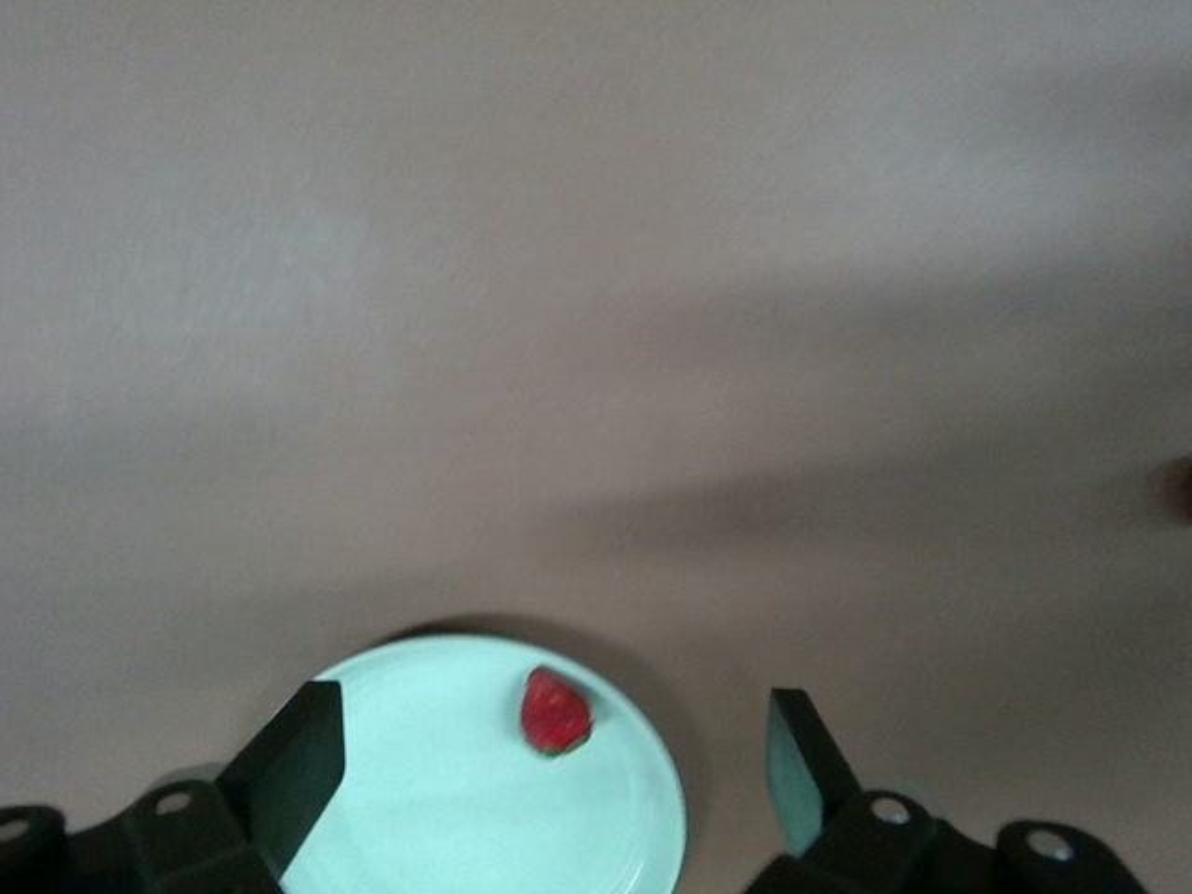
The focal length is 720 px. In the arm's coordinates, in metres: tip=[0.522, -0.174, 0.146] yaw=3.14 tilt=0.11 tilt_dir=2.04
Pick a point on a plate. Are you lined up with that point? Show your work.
Plate: at (431, 799)
Going straight down, the gripper lands at: (560, 535)
Gap right in the image ≈ -0.065 m
Gap up in the image ≈ -0.127 m
Image right, in the arm's axes = (cos(yaw), sin(yaw)) = (cos(3.14), sin(3.14)) = (-1.000, 0.002)
Image up, in the arm's axes = (-sin(yaw), cos(yaw)) = (-0.002, -1.000)
Move = gap right × image right + gap up × image up = -0.065 × (-1.000, 0.002) + (-0.127) × (-0.002, -1.000) = (0.065, 0.127) m
Target = tip + move = (0.522, -0.174) + (0.065, 0.127) = (0.587, -0.047) m
Distance to move = √(0.065² + 0.127²) = 0.143 m
Lined up (within 0.02 m)? 0.143 ≥ 0.02, so no
